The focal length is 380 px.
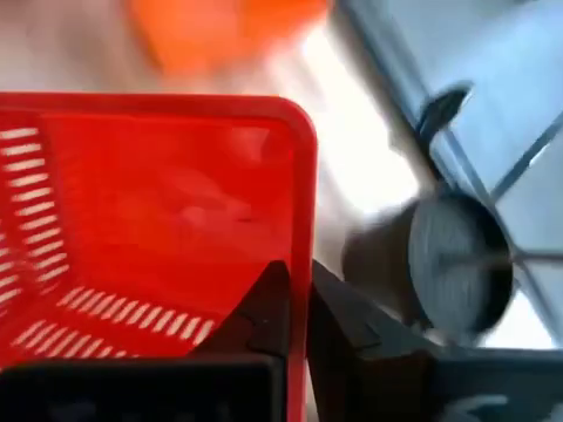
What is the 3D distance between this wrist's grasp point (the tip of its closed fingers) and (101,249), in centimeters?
11.1

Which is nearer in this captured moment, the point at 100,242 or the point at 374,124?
the point at 100,242

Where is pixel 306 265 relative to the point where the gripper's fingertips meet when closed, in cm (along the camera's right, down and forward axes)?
(0.2, -0.7, -2.2)

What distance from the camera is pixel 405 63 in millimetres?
453

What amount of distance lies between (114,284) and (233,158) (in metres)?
0.09

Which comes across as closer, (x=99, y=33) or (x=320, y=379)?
(x=320, y=379)

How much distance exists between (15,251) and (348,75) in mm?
347

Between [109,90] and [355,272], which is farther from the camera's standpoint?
[355,272]

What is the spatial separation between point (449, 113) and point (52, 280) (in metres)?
0.35

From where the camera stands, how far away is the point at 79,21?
0.924 ft

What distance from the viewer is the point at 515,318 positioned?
446 mm

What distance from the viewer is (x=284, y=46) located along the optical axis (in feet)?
1.23

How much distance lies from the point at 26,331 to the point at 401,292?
12.68 inches

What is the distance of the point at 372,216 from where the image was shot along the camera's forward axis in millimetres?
385

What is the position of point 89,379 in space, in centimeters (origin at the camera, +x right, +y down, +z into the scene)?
(-1.8, 1.6, 3.4)

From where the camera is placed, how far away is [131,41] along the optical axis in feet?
0.98

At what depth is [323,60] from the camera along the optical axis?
39.3cm

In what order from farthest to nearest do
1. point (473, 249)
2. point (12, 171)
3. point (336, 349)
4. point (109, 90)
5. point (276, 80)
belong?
point (473, 249), point (276, 80), point (109, 90), point (12, 171), point (336, 349)

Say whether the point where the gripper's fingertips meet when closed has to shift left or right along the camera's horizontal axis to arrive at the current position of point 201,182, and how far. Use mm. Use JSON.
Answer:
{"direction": "left", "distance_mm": 37}

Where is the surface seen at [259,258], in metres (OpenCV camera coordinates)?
(-0.010, 0.020, 0.165)

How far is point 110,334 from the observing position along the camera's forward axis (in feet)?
0.52

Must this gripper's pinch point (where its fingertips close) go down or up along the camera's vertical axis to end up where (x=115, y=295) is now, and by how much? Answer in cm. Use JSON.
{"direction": "down", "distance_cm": 2.1}

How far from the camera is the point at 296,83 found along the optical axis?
0.37 m

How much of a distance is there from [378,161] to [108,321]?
12.32 inches

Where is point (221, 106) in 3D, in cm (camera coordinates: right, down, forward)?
(-1.3, -2.2, 8.0)

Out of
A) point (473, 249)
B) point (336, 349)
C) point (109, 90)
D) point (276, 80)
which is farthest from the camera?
point (473, 249)
